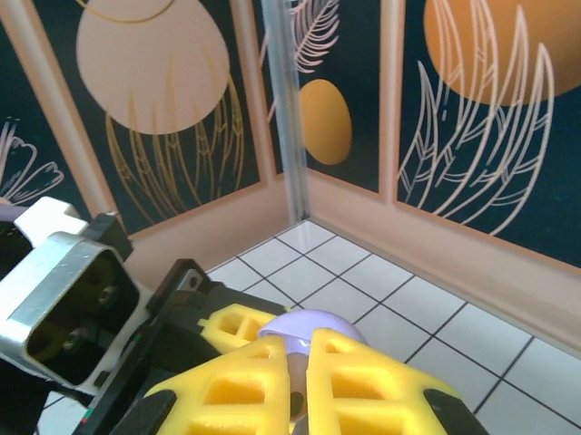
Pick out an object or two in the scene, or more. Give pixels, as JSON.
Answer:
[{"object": "earbud", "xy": [299, 388]}]

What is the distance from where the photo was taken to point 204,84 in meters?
0.672

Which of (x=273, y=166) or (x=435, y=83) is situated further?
(x=273, y=166)

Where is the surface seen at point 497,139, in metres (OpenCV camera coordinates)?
(0.281, -0.112, 0.482)

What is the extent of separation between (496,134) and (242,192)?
1.668 feet

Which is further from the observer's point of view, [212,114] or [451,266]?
[212,114]

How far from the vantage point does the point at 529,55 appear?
416mm

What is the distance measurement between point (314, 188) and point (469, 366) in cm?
50.5

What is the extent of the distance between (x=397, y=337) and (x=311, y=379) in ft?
1.711

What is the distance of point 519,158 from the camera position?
0.469 m

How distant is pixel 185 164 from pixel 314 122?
28.3 cm

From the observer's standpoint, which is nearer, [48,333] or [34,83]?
[48,333]

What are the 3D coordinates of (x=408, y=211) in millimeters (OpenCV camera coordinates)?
(218, -18, 658)

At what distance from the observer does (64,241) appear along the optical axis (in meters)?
0.122

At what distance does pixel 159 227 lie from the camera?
0.712 meters

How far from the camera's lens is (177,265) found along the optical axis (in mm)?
197

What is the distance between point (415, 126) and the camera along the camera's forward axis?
0.576m

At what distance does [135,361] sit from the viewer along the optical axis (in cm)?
15.5
